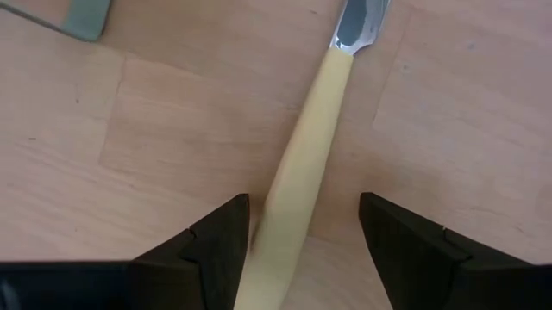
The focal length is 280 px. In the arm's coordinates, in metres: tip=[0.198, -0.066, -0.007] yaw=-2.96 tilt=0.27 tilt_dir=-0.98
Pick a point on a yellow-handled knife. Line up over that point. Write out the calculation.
Yellow-handled knife: at (298, 189)
Where the gripper would land: (304, 204)
Gap right in the image ≈ -0.002 m
Gap up in the image ≈ 0.007 m
Image right, in the arm's axes = (cos(yaw), sin(yaw)) = (cos(-2.96), sin(-2.96)) = (-0.984, -0.181)
Image up, in the arm's axes = (-sin(yaw), cos(yaw)) = (0.181, -0.984)
Move = gap right × image right + gap up × image up = -0.002 × (-0.984, -0.181) + 0.007 × (0.181, -0.984) = (0.003, -0.007) m
Goal = tip + move = (0.198, -0.066) + (0.003, -0.007) = (0.201, -0.073) m
Distance to move = √(0.003² + (-0.007)²) = 0.008 m
Lined up before moving (within 0.02 m)? 0.008 < 0.02, so yes
